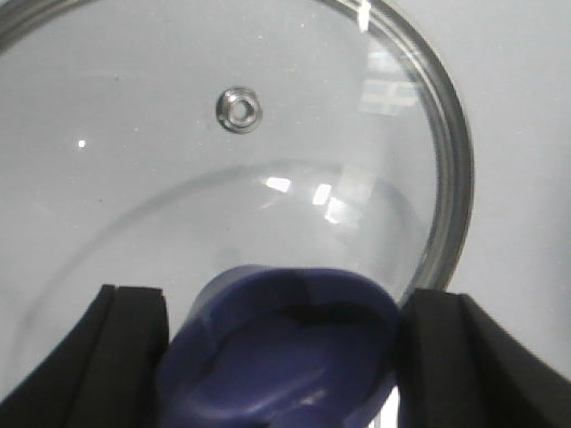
[request] In this picture, how far from the camera is the surface at [249, 57] in mm? Just the number.
[reply] 199
[request] In this picture, how far from the camera is the surface at [360, 9] in mm? Just the number.
[reply] 200
[request] In this picture, how far from the camera is the surface at [300, 343] in mm? Just the number.
[reply] 103
[request] In this picture, how far from the camera is the surface at [244, 174] in mm? Just the number.
[reply] 202
[request] In this picture, how far from the camera is the surface at [385, 28] in mm? Just the number.
[reply] 201
